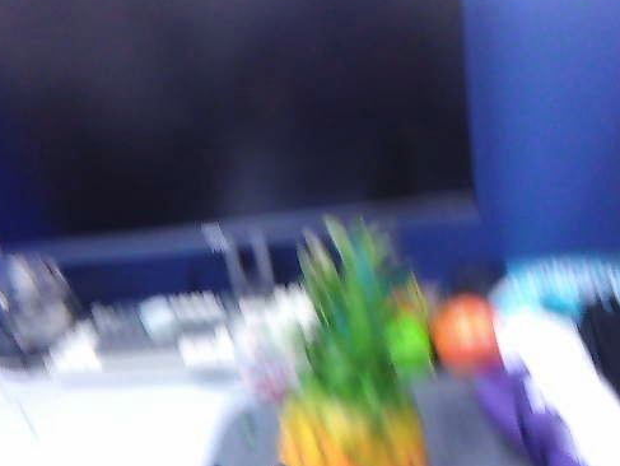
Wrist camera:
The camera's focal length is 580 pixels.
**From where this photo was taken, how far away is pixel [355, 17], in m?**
0.617 meters.

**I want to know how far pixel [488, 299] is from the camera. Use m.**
0.684 meters.

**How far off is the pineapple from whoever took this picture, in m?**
0.349 meters.

